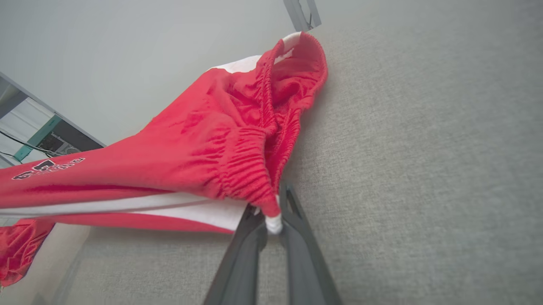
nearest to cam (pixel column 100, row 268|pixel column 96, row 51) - pixel column 100, row 268
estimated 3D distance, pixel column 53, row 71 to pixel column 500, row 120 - 108.6cm
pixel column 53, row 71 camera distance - 67.8cm
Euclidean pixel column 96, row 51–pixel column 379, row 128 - 86.7cm
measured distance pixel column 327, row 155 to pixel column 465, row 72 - 10.3cm
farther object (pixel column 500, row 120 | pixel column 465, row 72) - pixel column 465, row 72
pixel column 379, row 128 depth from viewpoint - 13.5cm
